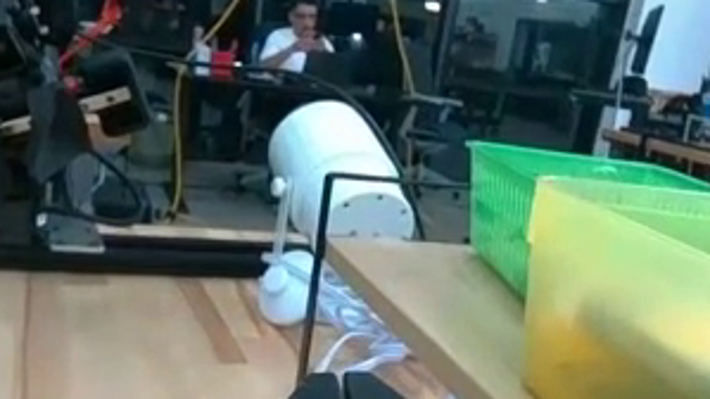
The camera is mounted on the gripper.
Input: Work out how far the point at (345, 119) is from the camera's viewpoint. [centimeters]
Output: 72.2 cm, roughly.
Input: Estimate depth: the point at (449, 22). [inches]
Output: Somewhere near 165.4 in.
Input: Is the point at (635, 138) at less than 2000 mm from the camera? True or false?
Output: False.
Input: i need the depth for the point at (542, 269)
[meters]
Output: The camera is 0.272 m from the point at (542, 269).
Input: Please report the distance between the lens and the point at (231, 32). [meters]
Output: It's 3.850 m away.
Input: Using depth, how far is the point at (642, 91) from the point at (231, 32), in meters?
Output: Close to 2.014 m.
